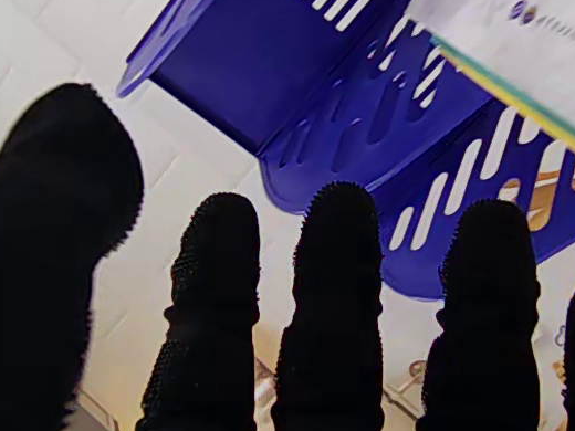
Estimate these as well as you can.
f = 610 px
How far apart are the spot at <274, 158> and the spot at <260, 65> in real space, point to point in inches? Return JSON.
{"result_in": 1.9}
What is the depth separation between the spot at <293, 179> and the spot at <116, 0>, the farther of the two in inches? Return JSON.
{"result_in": 11.9}
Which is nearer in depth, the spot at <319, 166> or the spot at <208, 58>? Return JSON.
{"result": "spot at <319, 166>"}
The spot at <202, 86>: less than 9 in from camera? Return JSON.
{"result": false}
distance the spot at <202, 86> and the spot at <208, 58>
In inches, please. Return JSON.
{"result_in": 0.6}
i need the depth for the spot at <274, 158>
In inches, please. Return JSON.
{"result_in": 11.3}
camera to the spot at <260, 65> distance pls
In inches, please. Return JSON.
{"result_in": 11.7}
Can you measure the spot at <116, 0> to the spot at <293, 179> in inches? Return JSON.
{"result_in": 15.2}
